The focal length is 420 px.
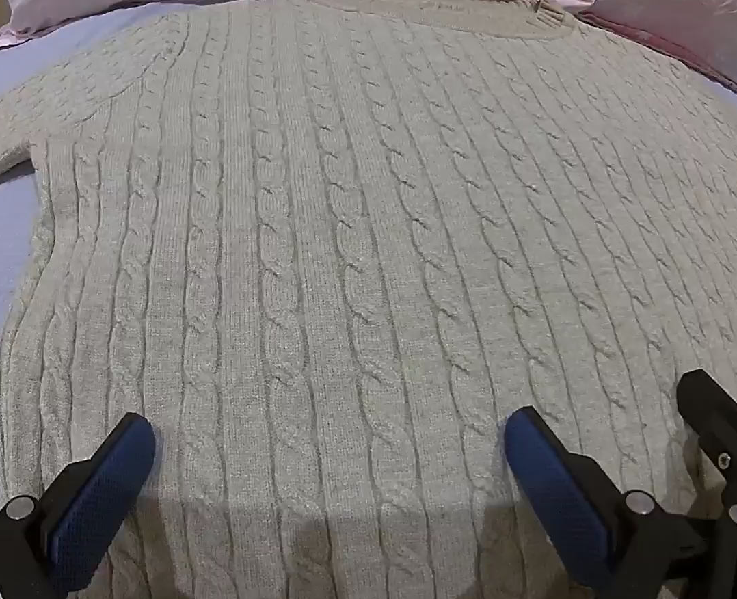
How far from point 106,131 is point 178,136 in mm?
46

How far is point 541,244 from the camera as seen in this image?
14.7cm

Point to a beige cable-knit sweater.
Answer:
[332,208]

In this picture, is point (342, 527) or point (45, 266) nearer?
point (342, 527)

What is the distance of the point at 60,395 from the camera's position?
0.100 m

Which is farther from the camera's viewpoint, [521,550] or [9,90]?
[9,90]

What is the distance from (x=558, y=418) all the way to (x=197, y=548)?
10.8 cm

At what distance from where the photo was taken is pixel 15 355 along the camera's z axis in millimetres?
99

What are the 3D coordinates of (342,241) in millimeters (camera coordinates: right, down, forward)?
(-9, -19, 141)

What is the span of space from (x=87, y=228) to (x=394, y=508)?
0.144 metres

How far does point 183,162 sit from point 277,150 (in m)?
0.040

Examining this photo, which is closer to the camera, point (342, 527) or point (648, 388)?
point (342, 527)

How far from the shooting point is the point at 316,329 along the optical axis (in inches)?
4.90

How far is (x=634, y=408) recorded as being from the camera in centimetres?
11.7

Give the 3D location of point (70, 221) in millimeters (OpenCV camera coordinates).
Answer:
(-117, -31, 134)

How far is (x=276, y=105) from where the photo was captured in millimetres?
179

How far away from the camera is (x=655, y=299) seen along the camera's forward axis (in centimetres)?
13.9

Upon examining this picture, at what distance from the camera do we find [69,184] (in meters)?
0.136
